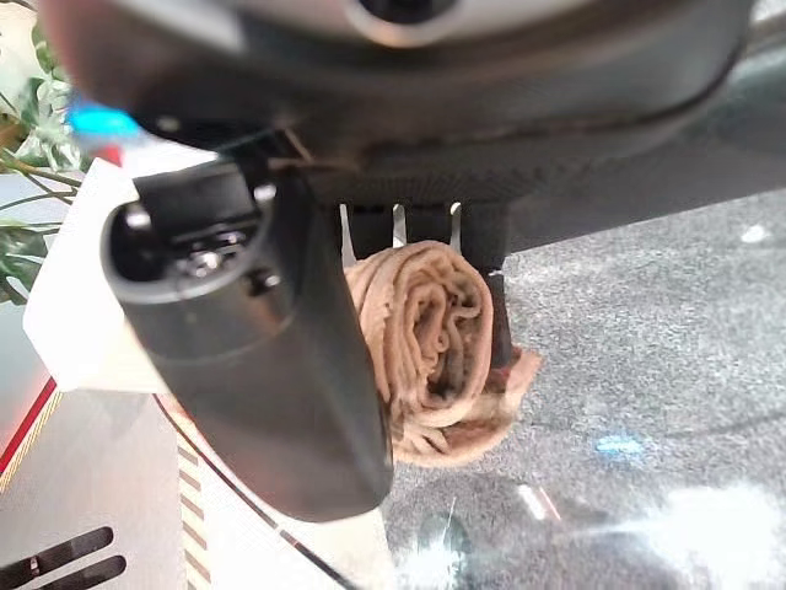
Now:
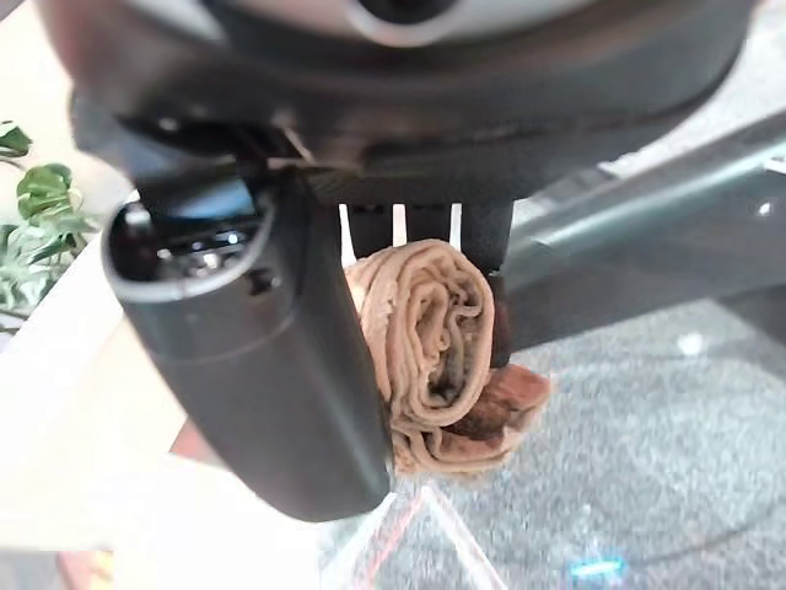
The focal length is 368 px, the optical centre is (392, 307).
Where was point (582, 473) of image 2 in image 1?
[620, 356]
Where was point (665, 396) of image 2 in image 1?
[727, 287]
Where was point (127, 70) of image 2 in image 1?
on the gripper
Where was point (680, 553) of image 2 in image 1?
[706, 431]
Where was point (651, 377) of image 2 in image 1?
[717, 267]
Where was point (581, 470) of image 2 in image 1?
[620, 353]
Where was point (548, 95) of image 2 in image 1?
on the gripper
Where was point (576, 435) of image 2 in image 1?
[621, 321]
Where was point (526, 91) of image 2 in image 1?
on the gripper
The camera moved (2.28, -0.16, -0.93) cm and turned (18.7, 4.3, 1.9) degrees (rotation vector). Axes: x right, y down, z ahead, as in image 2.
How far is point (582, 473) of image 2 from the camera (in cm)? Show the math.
In image 1: (620, 356)
Lens distortion: small
Without the rotation = (620, 356) rotated by (-18.7, -4.3, -1.9) degrees = (607, 475)
Parallax in x = 607 - 582 = 25 px
Pixels from centre = 607 - 392 = 215 px
Depth = (focal length · move right - pixels from centre · move ahead) / parallax = (368 · 2.28 - 215 · (-0.93)) / 25 = (839.04 - (-199.95)) / 25 = 1038.99 / 25 = 41.6 cm
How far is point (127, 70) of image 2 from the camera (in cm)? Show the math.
In image 1: it moves with the camera, so can't triangulate
Estimated depth ≈ 4.5 cm
